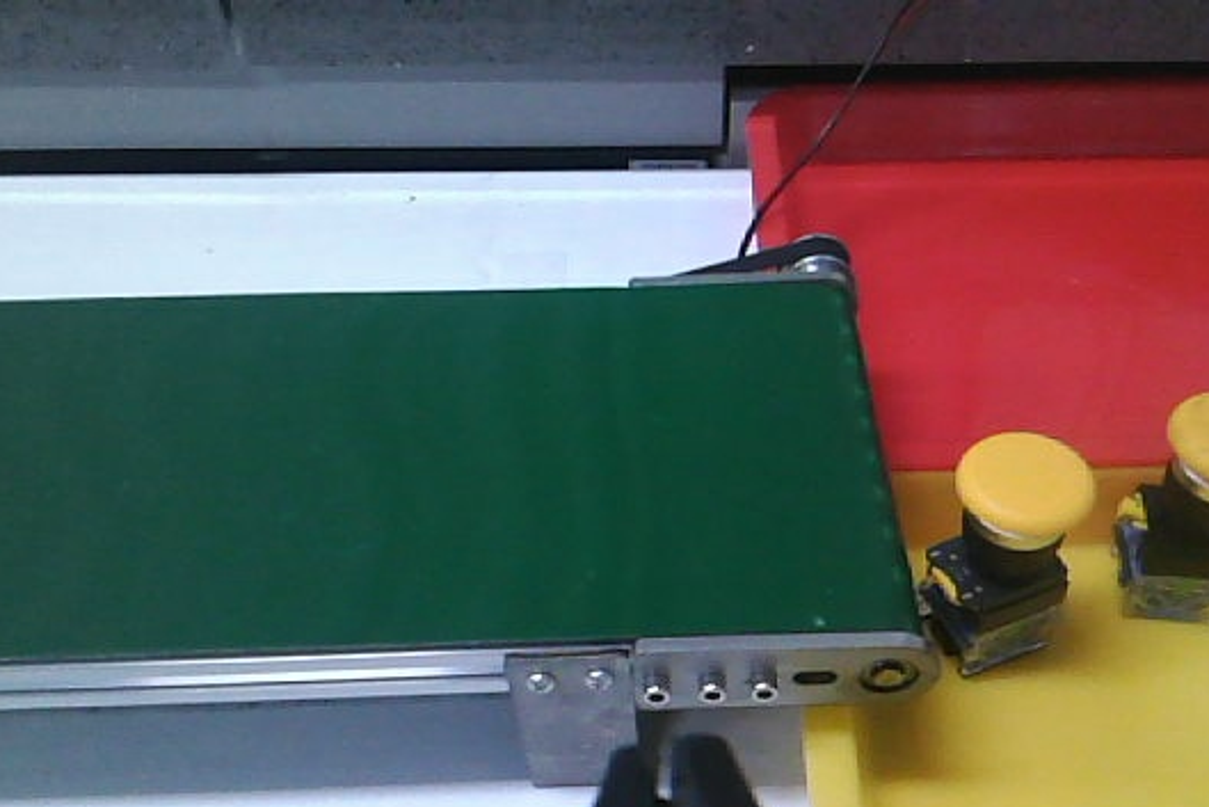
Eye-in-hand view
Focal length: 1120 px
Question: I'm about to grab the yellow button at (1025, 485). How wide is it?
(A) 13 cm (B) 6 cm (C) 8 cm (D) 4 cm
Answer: (D)

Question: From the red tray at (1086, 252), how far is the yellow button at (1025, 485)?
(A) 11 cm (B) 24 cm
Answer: (B)

